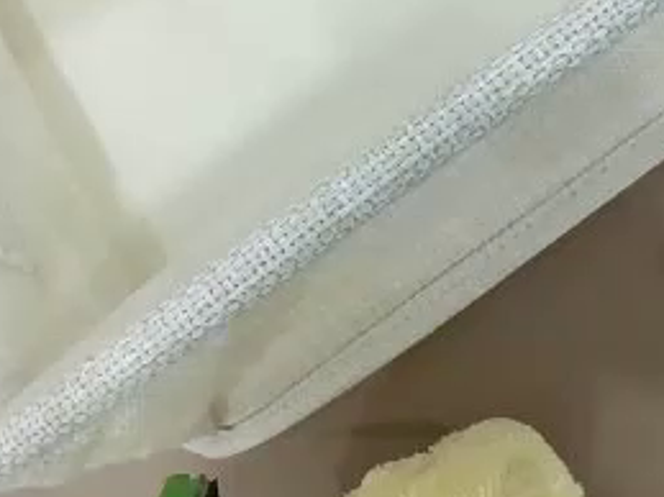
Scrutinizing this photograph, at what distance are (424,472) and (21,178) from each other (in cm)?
12.2

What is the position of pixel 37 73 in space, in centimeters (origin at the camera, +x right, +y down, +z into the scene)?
(-9.1, -5.2, 27.1)

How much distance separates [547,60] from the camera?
0.357ft

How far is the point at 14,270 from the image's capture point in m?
0.193

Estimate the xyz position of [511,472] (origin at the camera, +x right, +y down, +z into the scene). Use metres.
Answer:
(0.034, 0.044, 0.177)

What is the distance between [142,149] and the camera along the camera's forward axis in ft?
0.861

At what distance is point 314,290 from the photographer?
14.9 centimetres

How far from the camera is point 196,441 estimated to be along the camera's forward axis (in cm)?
24.7

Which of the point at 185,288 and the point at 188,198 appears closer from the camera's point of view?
the point at 185,288

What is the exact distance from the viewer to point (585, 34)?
4.25 inches

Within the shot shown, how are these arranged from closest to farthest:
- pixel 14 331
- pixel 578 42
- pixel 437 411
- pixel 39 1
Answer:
pixel 578 42, pixel 14 331, pixel 437 411, pixel 39 1

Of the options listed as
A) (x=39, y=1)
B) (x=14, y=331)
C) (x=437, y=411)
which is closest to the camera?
(x=14, y=331)

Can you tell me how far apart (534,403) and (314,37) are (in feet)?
0.378

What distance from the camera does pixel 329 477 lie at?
24.5 centimetres

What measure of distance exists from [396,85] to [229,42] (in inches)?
1.99

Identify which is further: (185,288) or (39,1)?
(39,1)

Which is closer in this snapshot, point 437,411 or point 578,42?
point 578,42

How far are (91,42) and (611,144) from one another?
0.156m

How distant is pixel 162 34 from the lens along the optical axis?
0.264 metres

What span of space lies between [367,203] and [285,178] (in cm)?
13.8

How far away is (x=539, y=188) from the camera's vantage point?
0.200 meters

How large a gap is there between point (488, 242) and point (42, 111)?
0.137 meters

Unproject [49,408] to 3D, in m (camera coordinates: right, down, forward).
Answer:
(-0.039, 0.022, 0.122)
